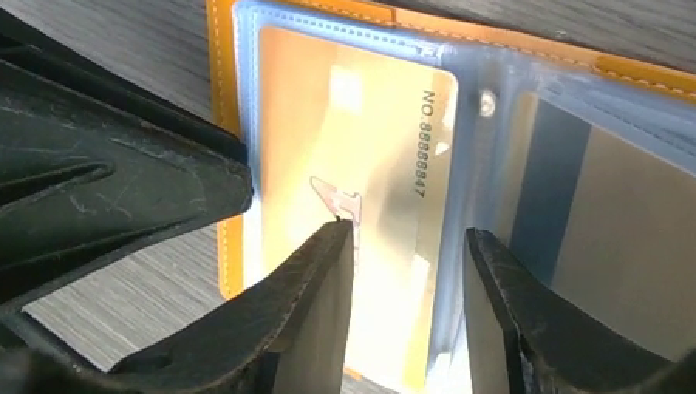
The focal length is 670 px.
Of the two, the point at (325, 356) and the point at (218, 130), the one nearest the camera is the point at (325, 356).
Seen from the camera, the point at (291, 37) lies at a depth of sixteen centimetres.
In the depth comparison of the point at (611, 251) and the point at (177, 220), the closer one is the point at (611, 251).
The point at (562, 54) appears at a camera distance of thirteen centimetres.
